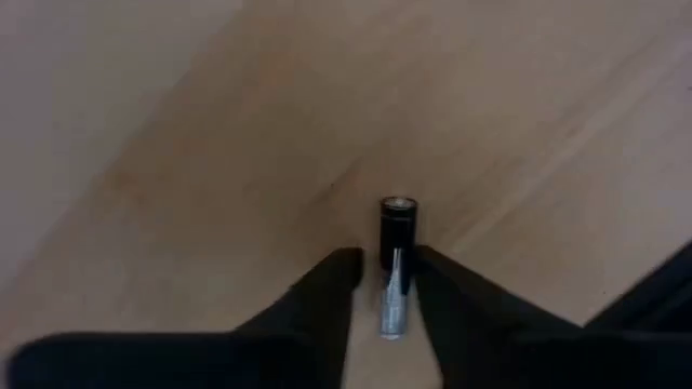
estimated 3D distance, pixel (486, 209) to pixel (168, 23): 9.0 cm.
pixel (198, 50) camera range: 8.1 cm.
estimated depth of the battery near (395, 263): 9.4 cm.
pixel (200, 90) range from camera: 8.3 cm.
pixel (168, 23) observed depth: 7.8 cm.
camera depth of pixel (470, 59): 8.4 cm.
pixel (78, 278) camera depth: 9.6 cm.
